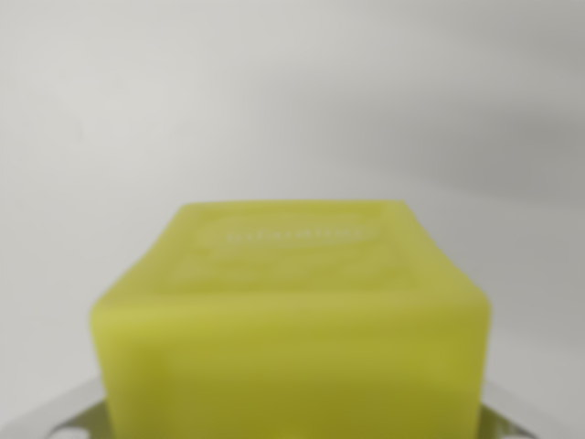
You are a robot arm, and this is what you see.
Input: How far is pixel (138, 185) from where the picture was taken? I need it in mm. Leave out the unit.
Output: 355
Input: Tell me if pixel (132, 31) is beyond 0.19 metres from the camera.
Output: Yes.
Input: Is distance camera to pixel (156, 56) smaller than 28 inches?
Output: Yes.
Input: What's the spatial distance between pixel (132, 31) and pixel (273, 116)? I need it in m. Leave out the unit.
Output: 0.112
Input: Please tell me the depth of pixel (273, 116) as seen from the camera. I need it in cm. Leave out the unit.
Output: 33.6
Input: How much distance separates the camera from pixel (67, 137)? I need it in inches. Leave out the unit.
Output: 13.6
